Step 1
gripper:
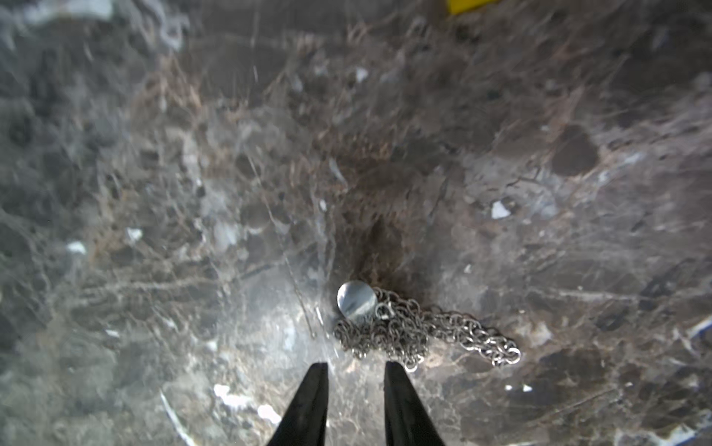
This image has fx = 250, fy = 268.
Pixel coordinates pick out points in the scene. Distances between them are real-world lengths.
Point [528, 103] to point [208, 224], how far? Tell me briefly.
Close to 126 millimetres.

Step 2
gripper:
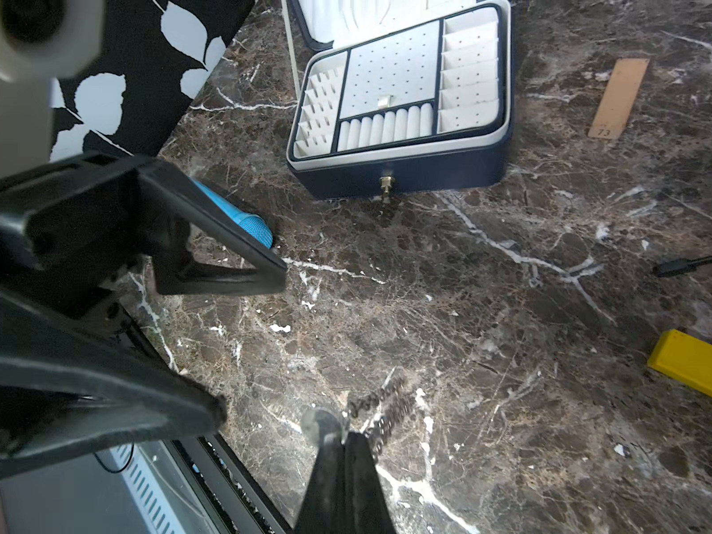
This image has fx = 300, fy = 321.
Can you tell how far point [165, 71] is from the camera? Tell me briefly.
Approximately 574 millimetres.

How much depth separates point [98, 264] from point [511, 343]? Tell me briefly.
Looks like 160 millimetres.

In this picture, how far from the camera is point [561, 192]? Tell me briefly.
The depth is 303 millimetres.

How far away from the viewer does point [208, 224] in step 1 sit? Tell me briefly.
It's about 102 millimetres away.

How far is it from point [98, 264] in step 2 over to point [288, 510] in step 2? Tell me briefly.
293 millimetres or so.

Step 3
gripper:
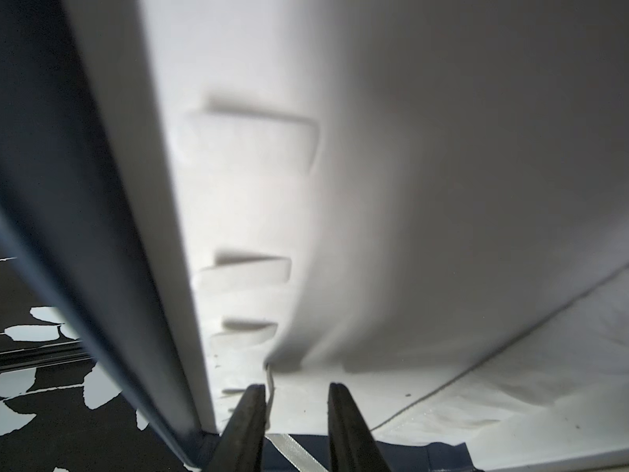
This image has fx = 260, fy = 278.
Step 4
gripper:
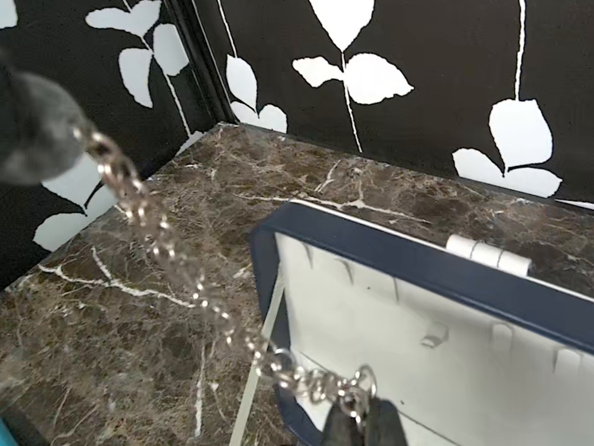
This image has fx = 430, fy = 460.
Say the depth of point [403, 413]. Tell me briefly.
It's about 246 millimetres away.

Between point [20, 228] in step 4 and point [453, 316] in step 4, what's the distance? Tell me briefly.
It comes to 631 millimetres.

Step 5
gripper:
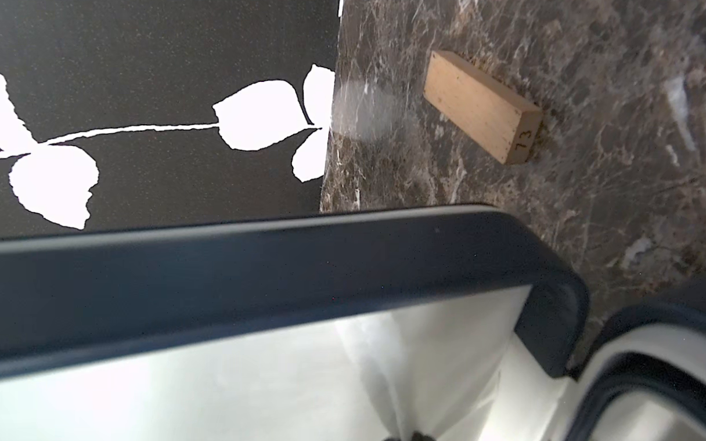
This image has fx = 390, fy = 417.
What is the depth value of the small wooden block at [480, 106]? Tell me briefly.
Around 181 millimetres.

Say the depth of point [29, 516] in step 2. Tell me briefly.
Depth: 399 millimetres.

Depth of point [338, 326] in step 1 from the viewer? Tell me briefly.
Roughly 110 millimetres.

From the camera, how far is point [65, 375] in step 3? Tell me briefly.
541 millimetres from the camera.

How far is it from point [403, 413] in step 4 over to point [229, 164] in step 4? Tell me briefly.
approx 509 millimetres

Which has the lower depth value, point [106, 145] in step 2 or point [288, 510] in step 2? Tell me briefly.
It's point [288, 510] in step 2.

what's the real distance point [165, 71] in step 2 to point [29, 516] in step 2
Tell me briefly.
About 725 millimetres.

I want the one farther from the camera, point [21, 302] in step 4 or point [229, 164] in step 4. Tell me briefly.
That's point [229, 164] in step 4.

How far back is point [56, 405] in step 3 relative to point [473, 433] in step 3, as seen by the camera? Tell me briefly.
Something like 353 millimetres.

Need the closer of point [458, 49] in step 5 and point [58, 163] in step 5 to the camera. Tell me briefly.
Point [458, 49] in step 5 is closer to the camera.

